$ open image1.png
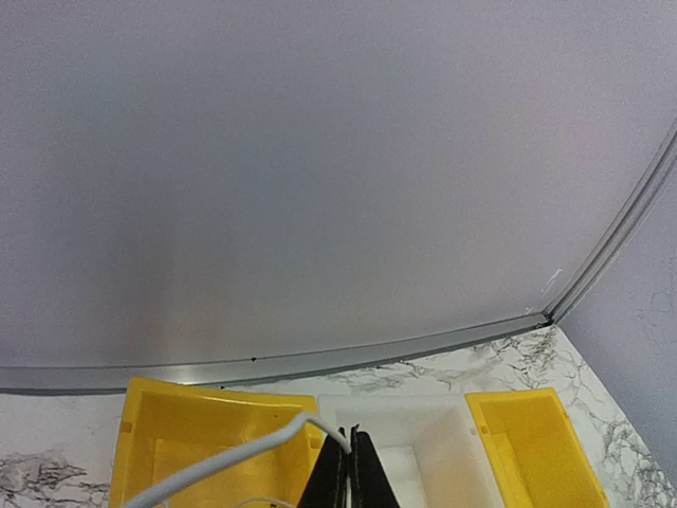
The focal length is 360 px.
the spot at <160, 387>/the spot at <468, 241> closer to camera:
the spot at <160, 387>
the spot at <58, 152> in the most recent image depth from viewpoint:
13.9 centimeters
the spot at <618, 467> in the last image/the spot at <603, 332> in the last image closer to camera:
the spot at <618, 467> in the last image
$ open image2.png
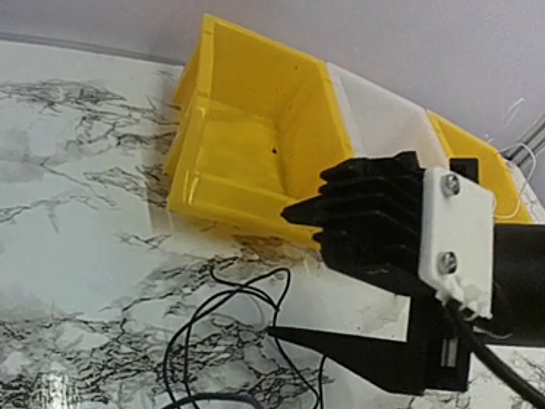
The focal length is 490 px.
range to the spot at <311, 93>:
42.9 centimeters
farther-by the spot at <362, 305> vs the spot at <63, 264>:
10.1 centimeters
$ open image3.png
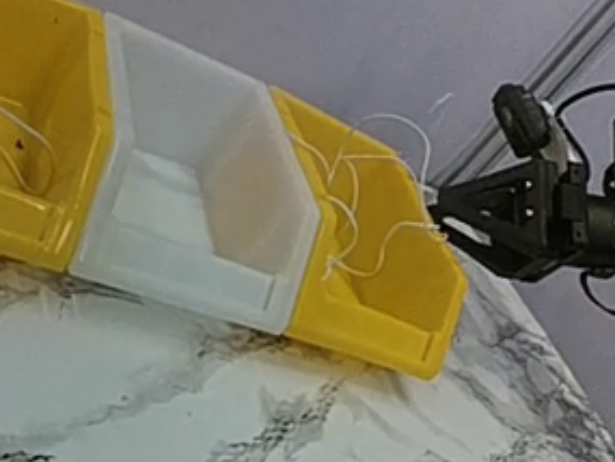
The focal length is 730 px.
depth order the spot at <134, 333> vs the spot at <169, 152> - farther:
the spot at <169, 152>
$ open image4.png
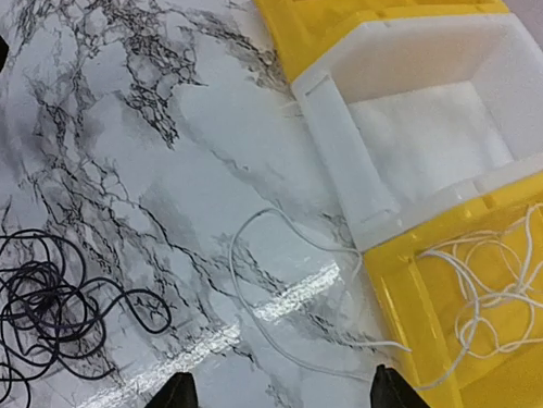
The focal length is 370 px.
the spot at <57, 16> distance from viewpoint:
29.8 centimeters
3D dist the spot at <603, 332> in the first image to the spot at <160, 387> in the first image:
65.4 centimeters
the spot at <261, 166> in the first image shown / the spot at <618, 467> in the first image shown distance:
54.3 centimeters
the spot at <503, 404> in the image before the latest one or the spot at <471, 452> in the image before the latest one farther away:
the spot at <503, 404> in the image before the latest one
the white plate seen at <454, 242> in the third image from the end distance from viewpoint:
14.9 centimeters
